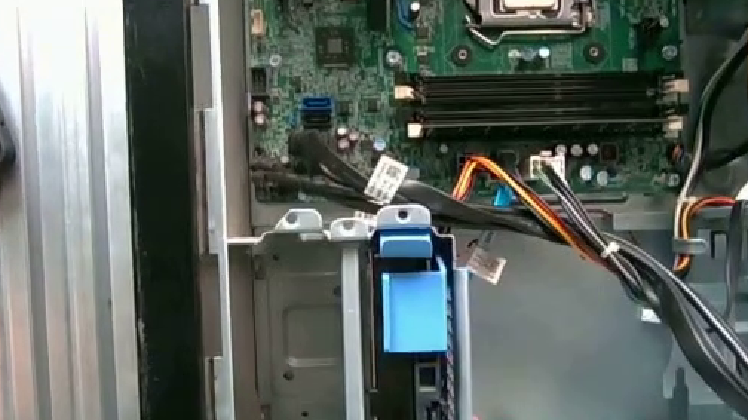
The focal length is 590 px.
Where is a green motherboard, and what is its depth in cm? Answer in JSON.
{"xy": [316, 45], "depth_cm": 32.7}
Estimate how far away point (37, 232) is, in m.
0.344
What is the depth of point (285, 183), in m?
0.284
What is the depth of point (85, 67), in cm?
34.1
